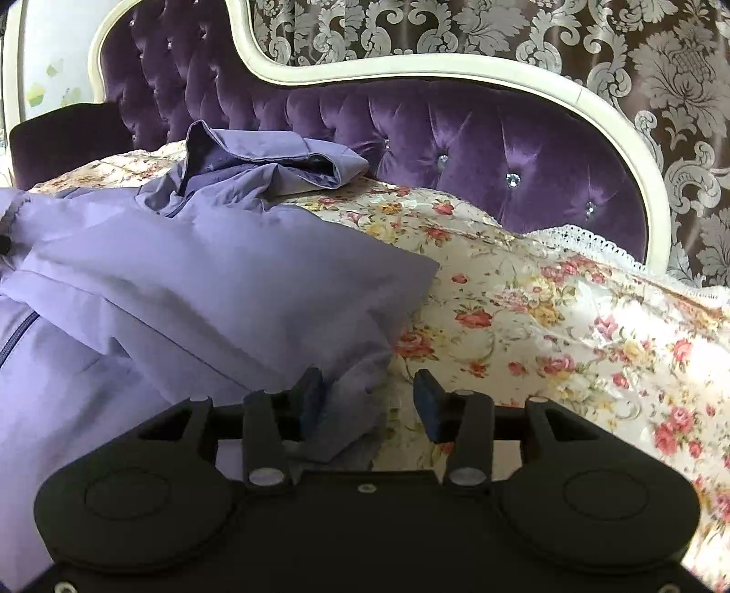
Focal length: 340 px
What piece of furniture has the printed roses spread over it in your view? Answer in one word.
Bed
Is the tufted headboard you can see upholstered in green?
No, it's purple.
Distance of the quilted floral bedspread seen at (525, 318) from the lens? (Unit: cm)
22.3 cm
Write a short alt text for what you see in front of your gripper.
Lavender garment on a floral bedspread
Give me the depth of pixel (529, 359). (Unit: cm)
19.0 cm
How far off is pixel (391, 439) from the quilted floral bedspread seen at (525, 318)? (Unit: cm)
13.8 cm
